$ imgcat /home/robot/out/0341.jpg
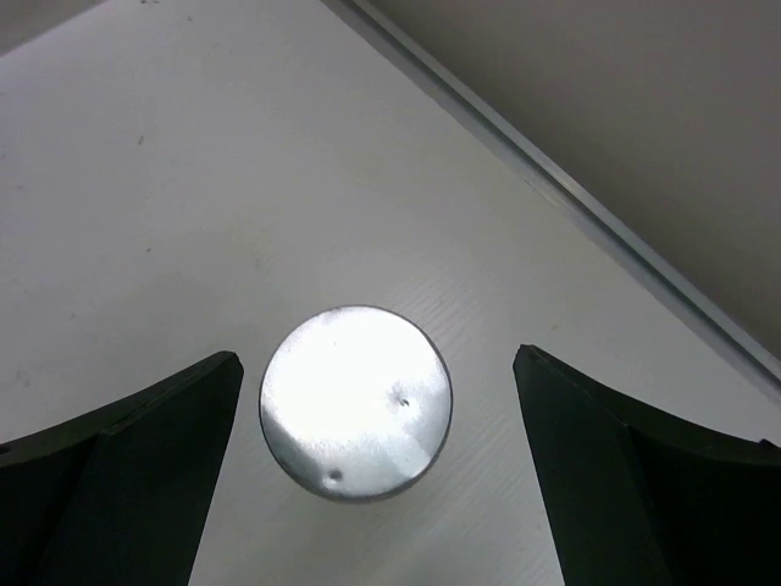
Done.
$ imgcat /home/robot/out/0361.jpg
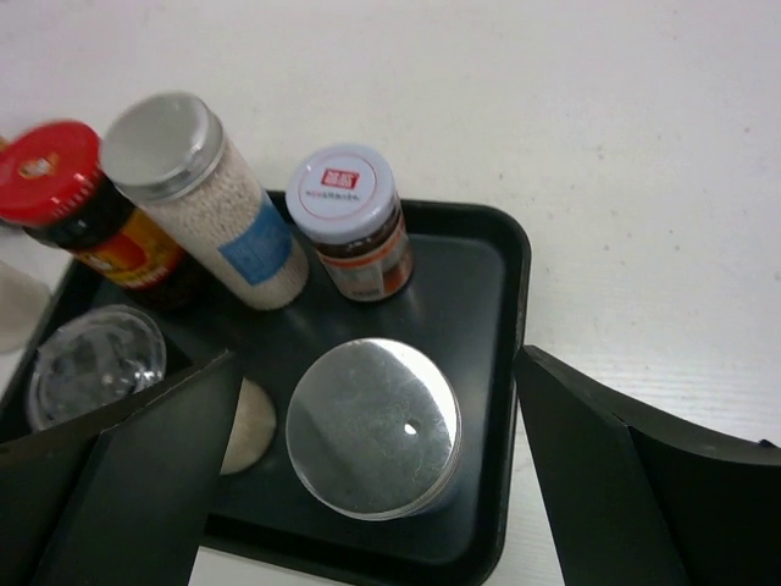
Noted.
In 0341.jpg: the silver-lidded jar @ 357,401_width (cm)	5.6
